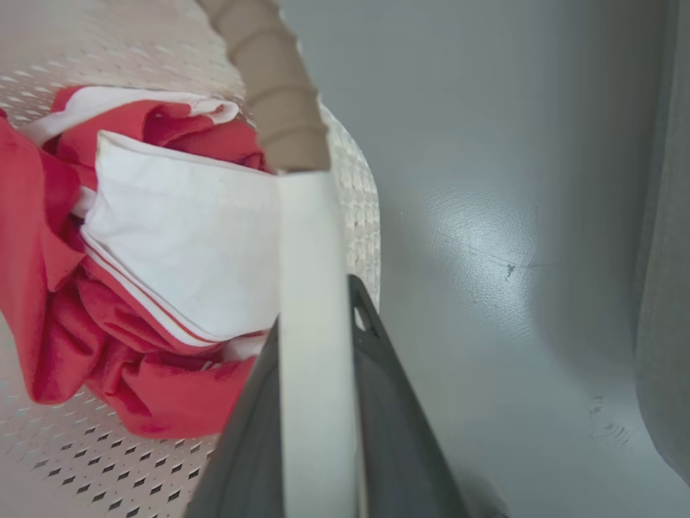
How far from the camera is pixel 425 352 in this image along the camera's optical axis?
299mm

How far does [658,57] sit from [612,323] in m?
0.187

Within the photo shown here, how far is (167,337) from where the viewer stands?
15.9 centimetres

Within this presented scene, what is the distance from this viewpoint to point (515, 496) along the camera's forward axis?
0.329 m

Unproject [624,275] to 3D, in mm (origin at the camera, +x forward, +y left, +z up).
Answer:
(276, -207, -13)

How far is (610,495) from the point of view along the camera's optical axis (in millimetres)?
315

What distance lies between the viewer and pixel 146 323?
0.164 m

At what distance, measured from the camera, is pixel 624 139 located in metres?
0.257

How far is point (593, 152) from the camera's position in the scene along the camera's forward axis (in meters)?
0.259

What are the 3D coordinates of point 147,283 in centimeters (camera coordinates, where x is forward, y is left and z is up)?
(15.0, 8.8, -1.1)

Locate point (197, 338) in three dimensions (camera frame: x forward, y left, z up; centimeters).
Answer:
(16.1, 7.0, -3.8)

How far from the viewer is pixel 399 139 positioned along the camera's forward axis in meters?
0.268

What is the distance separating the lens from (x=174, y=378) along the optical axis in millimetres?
166
